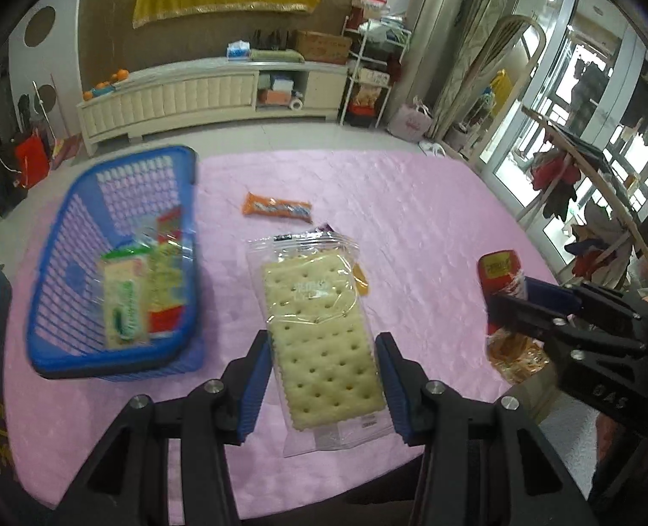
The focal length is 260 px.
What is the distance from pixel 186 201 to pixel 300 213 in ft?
0.656

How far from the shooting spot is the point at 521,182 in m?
1.503

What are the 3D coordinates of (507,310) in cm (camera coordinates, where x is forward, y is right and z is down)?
(12.6, 10.9, 2.8)

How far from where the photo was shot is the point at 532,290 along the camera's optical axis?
0.139 metres

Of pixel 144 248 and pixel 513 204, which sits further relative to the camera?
pixel 513 204

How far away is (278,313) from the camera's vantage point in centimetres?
11.3

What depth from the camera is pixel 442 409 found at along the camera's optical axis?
0.063m

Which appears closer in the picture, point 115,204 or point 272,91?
point 115,204

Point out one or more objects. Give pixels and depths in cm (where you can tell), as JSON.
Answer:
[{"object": "wooden rack", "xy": [584, 161]}, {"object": "orange snack bar", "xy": [276, 207], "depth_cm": 38.8}, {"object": "blue basket", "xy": [63, 255]}]

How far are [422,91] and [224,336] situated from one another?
206.0 centimetres

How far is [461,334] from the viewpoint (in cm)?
34.0

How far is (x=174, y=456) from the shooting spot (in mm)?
178

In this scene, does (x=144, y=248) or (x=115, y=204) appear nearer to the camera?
(x=144, y=248)

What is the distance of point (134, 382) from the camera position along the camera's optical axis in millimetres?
209

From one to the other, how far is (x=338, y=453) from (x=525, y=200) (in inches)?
81.02

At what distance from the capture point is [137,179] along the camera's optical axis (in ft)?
0.868

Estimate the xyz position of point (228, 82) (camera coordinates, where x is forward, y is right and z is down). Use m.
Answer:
(1.163, -0.541, -1.034)

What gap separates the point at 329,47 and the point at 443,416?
71.63 inches
